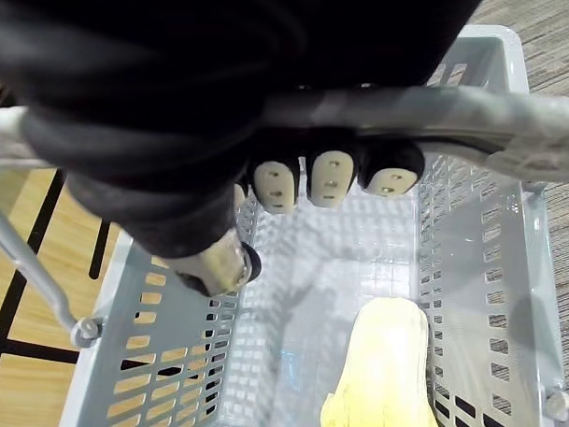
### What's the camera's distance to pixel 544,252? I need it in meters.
around 0.137 m

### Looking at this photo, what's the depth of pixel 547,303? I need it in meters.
around 0.129 m

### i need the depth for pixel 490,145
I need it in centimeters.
around 7.5 cm

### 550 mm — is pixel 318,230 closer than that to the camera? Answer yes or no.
yes

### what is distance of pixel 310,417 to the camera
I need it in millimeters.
around 275 mm

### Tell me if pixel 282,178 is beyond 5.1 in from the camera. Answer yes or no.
no

